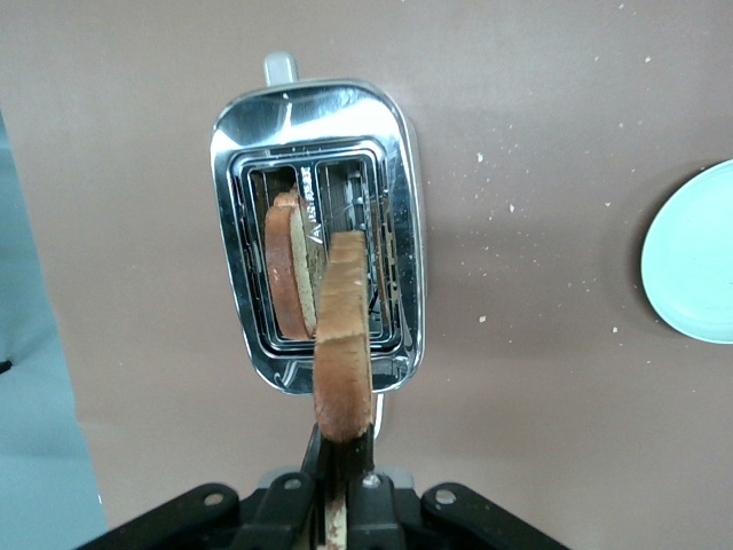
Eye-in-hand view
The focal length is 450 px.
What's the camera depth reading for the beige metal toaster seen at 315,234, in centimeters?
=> Around 33.7 centimeters.
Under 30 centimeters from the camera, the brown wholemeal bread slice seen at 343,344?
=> Yes.
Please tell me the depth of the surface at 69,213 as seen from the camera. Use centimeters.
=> Around 55.8 centimeters.
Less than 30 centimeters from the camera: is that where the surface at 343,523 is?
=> Yes.
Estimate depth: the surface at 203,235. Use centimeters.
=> Around 54.1 centimeters.
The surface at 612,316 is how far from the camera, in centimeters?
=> Around 50.5 centimeters.
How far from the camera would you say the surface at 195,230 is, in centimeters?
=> Around 54.1 centimeters.
